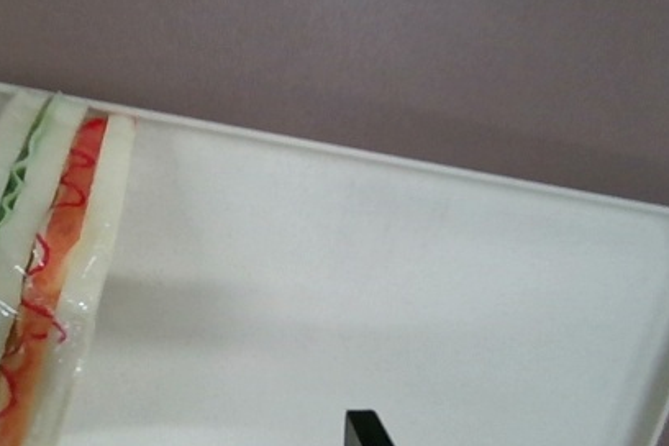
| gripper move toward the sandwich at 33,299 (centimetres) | 5.5 left / 1.8 up / 3.9 forward |
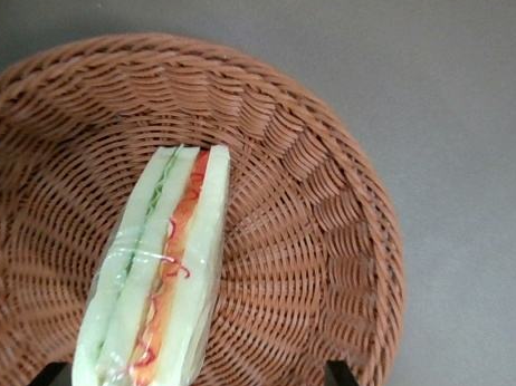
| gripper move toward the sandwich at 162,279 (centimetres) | 3.1 left / 2.1 up / 4.7 forward |
